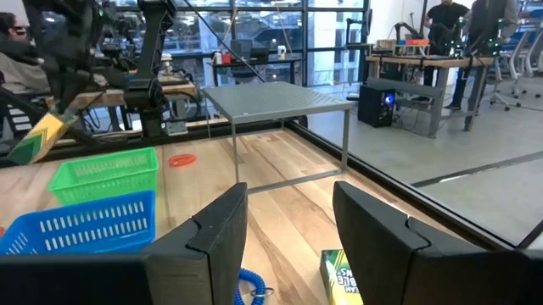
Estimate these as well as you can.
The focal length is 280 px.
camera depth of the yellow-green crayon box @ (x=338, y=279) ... 26.6 cm
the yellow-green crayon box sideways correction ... Right: 5.5 cm
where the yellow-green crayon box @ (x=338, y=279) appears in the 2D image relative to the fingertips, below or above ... Below
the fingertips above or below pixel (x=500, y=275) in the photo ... Above
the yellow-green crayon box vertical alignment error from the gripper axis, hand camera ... Down: 15.4 cm
